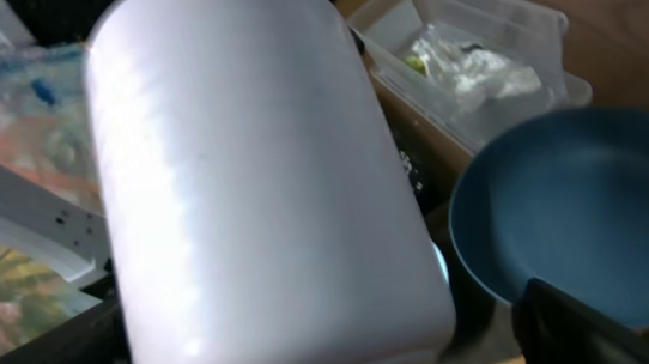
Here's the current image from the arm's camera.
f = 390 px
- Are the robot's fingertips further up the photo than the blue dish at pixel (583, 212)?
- No.
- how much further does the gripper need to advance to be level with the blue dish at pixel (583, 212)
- 22.7 centimeters.
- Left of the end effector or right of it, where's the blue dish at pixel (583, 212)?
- Right.
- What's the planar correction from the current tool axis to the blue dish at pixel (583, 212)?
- Right by 22.2 centimeters / down by 10.3 centimeters.
